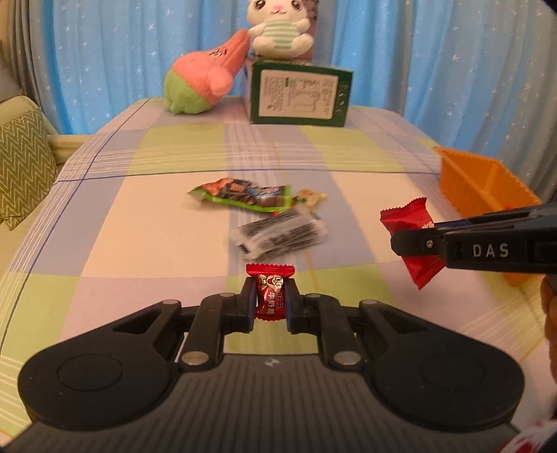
1. Where along the depth axis is pixel (337, 154), counting from the camera? Tell me briefly.
That's 409 mm.
2. Where along the depth axis is pixel (358, 107), counting from the camera? Tell me briefly.
That's 671 mm.
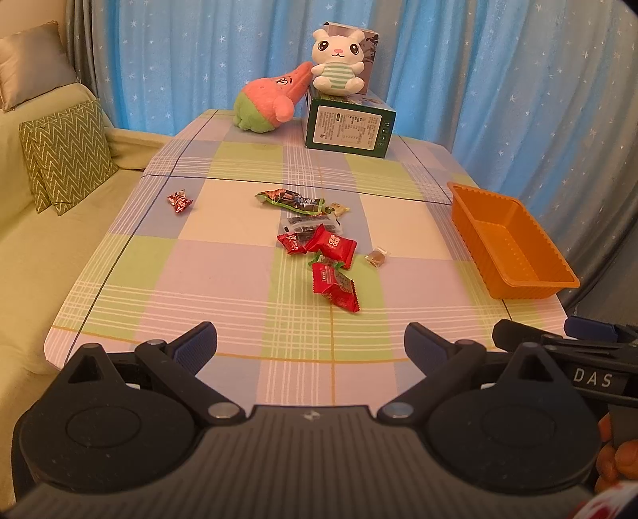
3. Where along the depth axis is pixel (440, 64), counting from the camera? Tell me briefly.
That's 760 mm.
4. Where along the depth axis is pixel (252, 63), counting from the camera? Tell me briefly.
That's 867 mm.
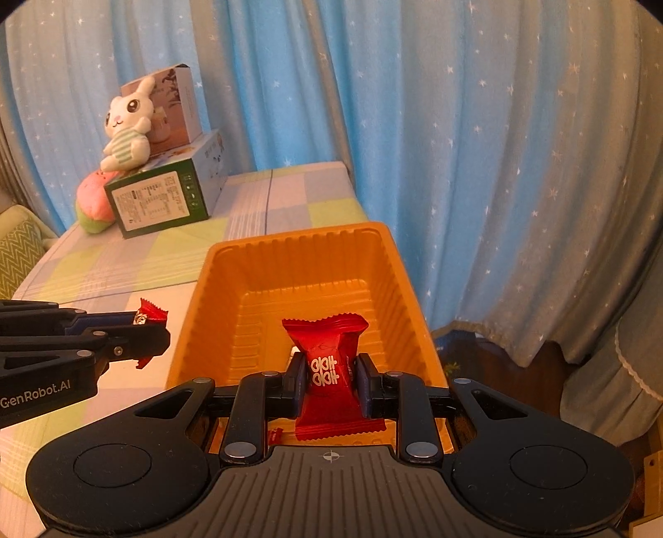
5. Where along the depth axis is pixel (271, 68), counting from the camera? Tell me briefly.
That's 633 mm.
6. Where along the depth axis is pixel (472, 359), counting from the camera? Tell me briefly.
That's 1113 mm.
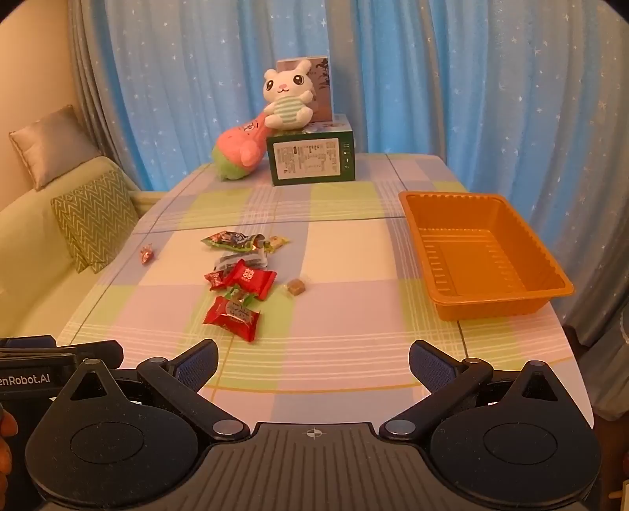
7. Where along the depth axis is pixel (406, 83), counting from the camera? Tell me briefly.
That's 766 mm.
8. Where along the depth axis is pixel (269, 65), counting from the camera? Tell me briefly.
That's 832 mm.
